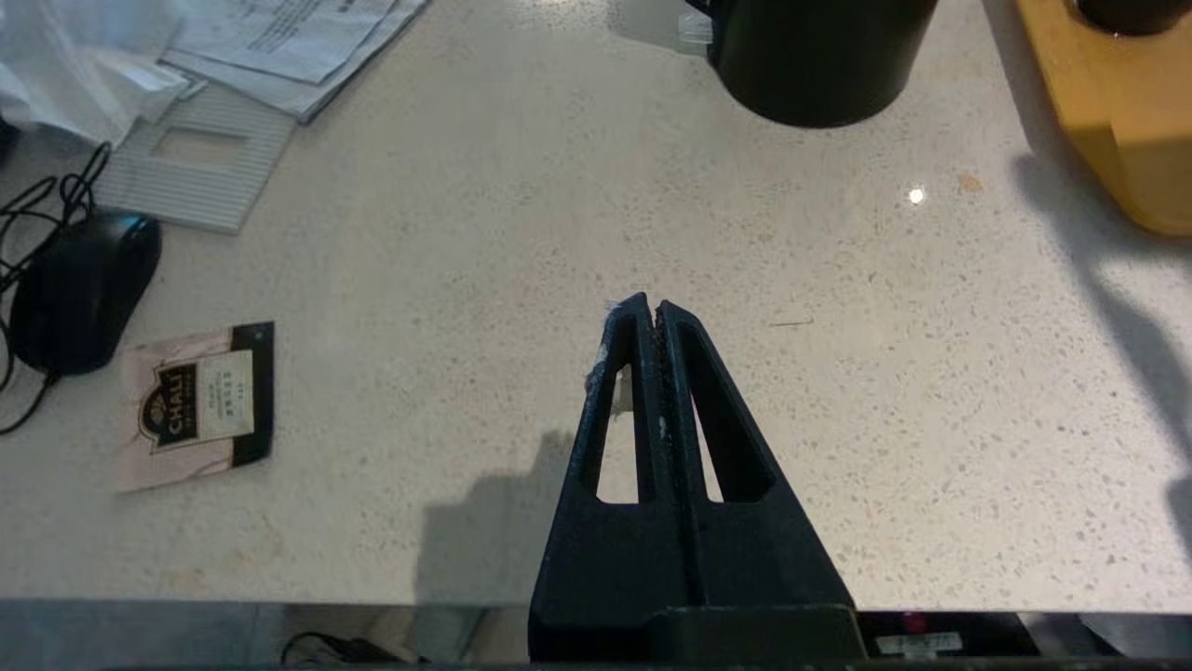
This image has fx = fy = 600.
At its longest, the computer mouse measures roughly 4 inches.
